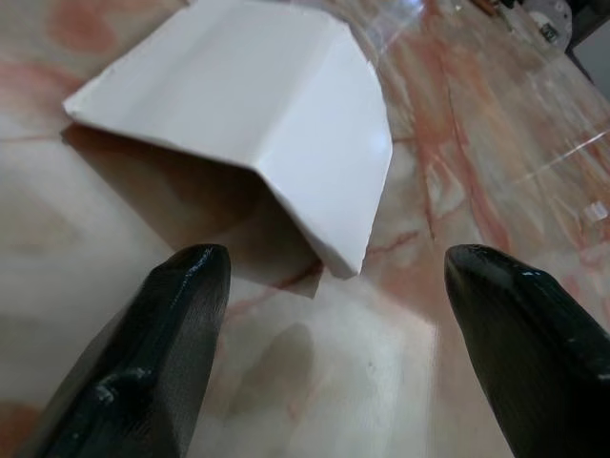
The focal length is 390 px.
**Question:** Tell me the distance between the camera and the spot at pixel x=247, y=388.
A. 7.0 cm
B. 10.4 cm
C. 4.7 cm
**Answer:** B.

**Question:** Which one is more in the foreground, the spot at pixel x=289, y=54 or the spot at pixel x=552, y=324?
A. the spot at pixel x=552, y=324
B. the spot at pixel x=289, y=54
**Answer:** A.

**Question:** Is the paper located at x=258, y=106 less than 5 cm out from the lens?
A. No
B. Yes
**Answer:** A.

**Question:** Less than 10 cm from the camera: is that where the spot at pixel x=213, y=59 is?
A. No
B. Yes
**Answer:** A.

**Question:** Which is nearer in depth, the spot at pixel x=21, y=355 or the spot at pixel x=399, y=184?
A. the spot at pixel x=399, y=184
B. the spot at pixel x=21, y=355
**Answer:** B.

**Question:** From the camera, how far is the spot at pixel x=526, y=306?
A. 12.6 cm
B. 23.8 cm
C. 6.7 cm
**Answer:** C.

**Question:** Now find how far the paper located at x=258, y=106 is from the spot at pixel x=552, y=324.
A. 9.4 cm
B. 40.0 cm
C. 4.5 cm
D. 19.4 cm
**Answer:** A.

